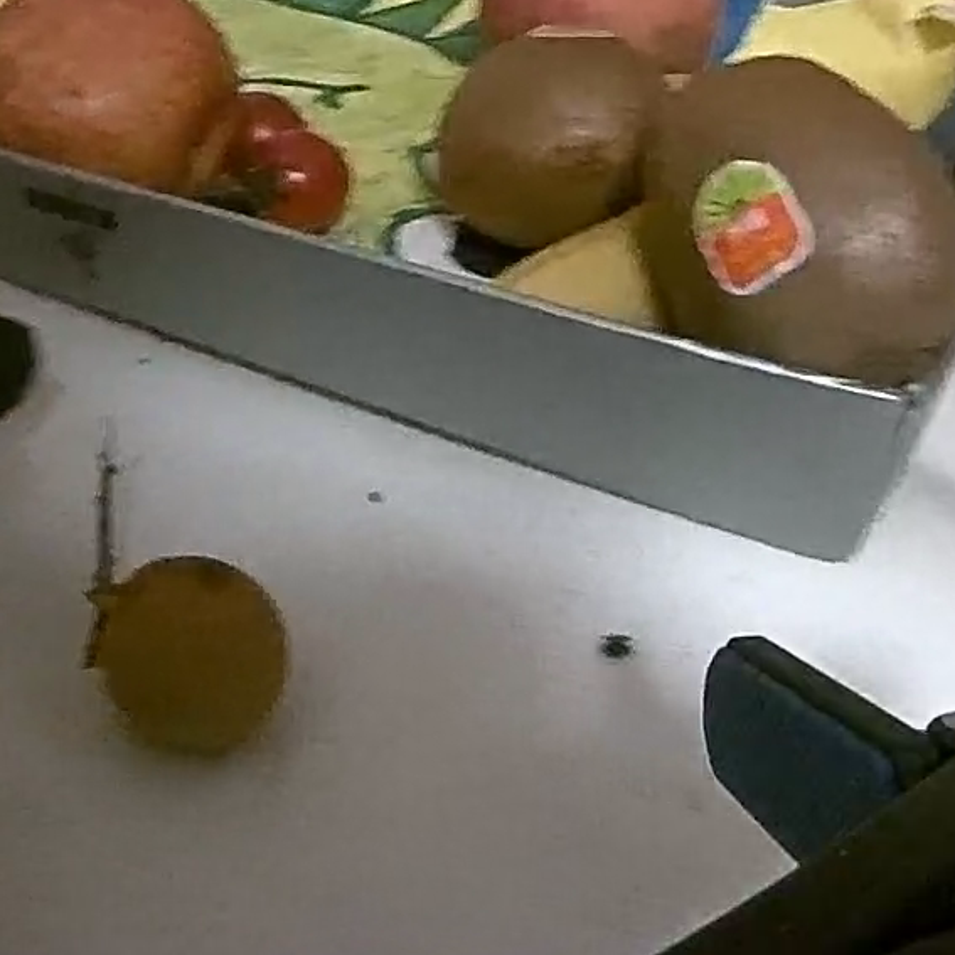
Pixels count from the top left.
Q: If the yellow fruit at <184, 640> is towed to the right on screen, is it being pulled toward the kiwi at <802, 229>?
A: Yes
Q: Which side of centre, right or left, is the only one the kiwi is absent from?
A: Left
